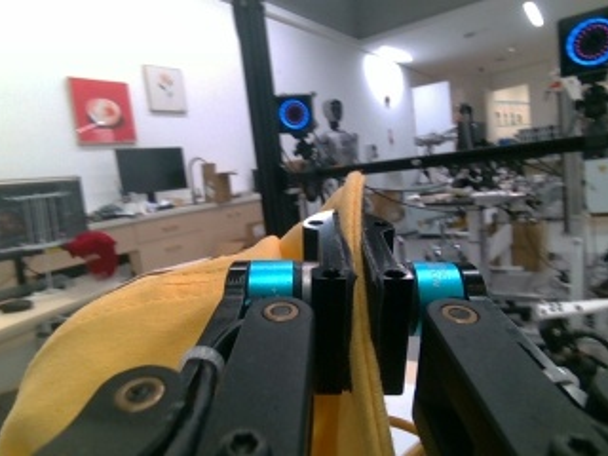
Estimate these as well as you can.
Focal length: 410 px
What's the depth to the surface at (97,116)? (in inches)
135.6
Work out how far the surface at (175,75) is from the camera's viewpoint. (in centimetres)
407.7
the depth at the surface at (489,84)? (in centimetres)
612.1
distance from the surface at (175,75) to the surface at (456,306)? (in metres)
4.479
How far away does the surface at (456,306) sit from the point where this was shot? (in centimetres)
7.3
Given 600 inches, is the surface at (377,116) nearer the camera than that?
yes
